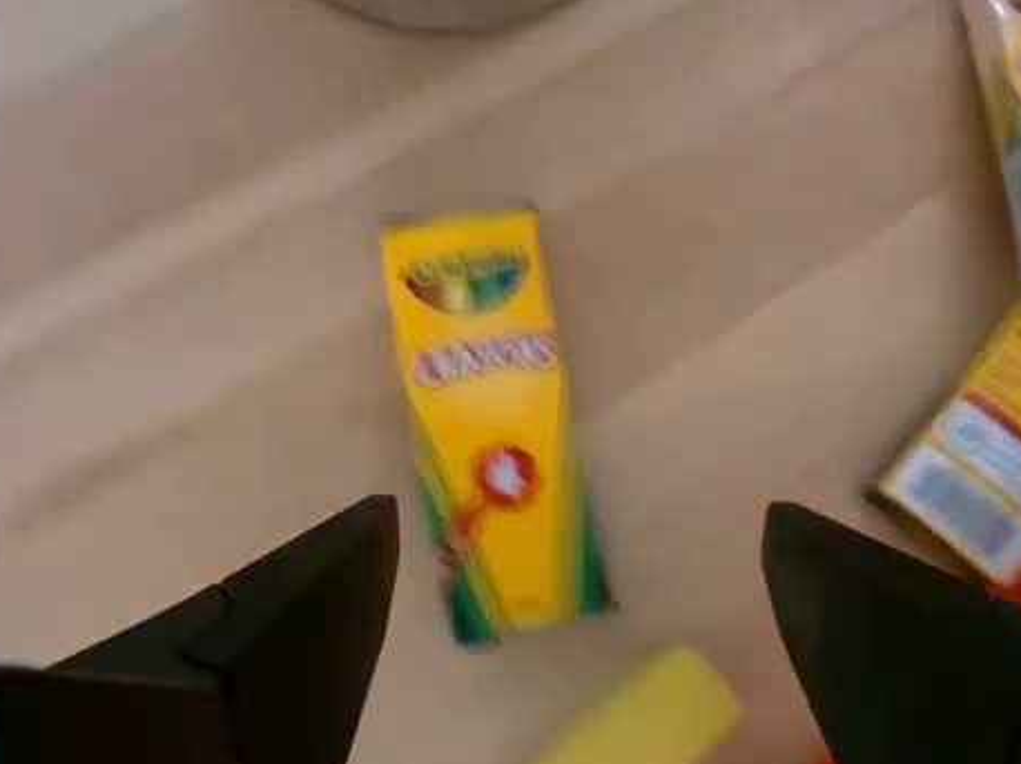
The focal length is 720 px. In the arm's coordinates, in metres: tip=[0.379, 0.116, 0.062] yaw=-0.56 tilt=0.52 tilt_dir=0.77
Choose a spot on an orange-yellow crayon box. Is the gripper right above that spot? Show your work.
Orange-yellow crayon box: pixel (493, 451)
Where the gripper would land: (521, 526)
Gap right in the image ~ -0.007 m
Gap up in the image ~ 0.017 m
Image right, in the arm's axes = (cos(yaw), sin(yaw)) = (cos(-0.56), sin(-0.56)) = (0.847, -0.531)
Image up, in the arm's axes = (-sin(yaw), cos(yaw)) = (0.531, 0.847)
Move = gap right * image right + gap up * image up = -0.007 * (0.847, -0.531) + 0.017 * (0.531, 0.847) = (0.003, 0.018) m
New position = tip + move = (0.379, 0.116) + (0.003, 0.018) = (0.382, 0.134) m
Distance to move = sqrt(0.003**2 + 0.018**2) = 0.018 m
Lined up (within 0.02 m)? 0.018 < 0.02, so yes
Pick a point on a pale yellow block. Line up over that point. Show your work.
Pale yellow block: pixel (627, 720)
Where the gripper would land: (521, 526)
Gap right in the image ~ 0.026 m
Gap up in the image ~ -0.046 m
Image right, in the arm's axes = (cos(yaw), sin(yaw)) = (cos(-0.56), sin(-0.56)) = (0.847, -0.531)
Image up, in the arm's axes = (-sin(yaw), cos(yaw)) = (0.531, 0.847)
Move = gap right * image right + gap up * image up = 0.026 * (0.847, -0.531) + (-0.046) * (0.531, 0.847) = (-0.002, -0.053) m
New position = tip + move = (0.379, 0.116) + (-0.002, -0.053) = (0.377, 0.063) m
Distance to move = sqrt((-0.002)**2 + (-0.053)**2) = 0.053 m
Already lined up (within 0.02 m)? 0.053 >= 0.02, so no
